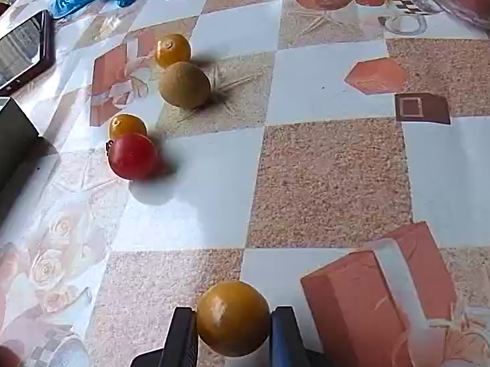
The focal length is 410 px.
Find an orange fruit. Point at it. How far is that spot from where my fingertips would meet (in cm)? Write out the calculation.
Where the fingertips would meet: pixel (234, 331), depth ≈ 12.9 cm
Orange fruit: pixel (233, 317), depth ≈ 11.1 cm
Forward = object depth − fingertip depth = 11.1 − 12.9 = -1.8 cm
Right of the fingertips ≈ 0.0 cm
Down from the fingertips ≈ -0.9 cm
Straight-line distance = √(forward² + right² + down²) = √((-1.8)² + 0.0² + (-0.9)²) = 2.0 cm
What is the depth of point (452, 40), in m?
0.191
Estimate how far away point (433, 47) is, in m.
0.192
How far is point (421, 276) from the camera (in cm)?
13.1
